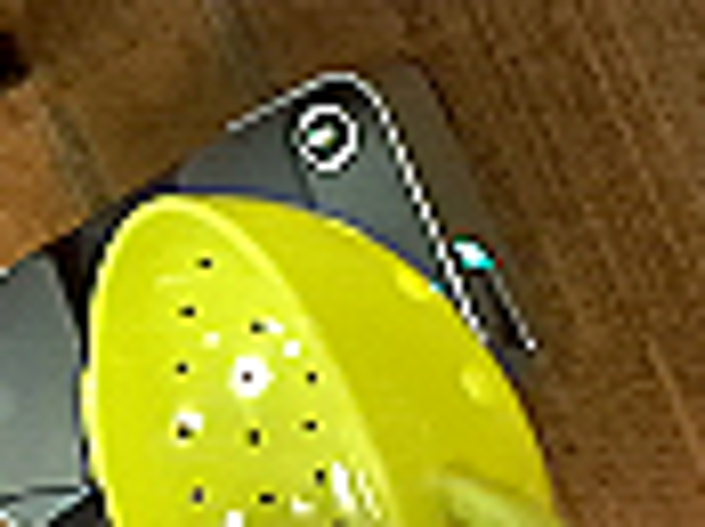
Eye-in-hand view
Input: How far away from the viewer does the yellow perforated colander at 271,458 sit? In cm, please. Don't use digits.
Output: Twenty-one centimetres.
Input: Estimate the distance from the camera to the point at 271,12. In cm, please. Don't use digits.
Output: Ninety-six centimetres.
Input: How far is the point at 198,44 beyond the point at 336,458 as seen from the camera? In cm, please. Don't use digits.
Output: Eighty-one centimetres.
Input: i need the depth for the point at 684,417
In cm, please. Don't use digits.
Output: Eighty-four centimetres.
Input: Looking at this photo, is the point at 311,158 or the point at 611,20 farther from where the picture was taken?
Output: The point at 611,20.
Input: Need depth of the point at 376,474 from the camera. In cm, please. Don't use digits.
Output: Twelve centimetres.
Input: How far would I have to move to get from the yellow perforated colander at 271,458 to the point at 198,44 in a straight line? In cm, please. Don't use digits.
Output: Ninety centimetres.
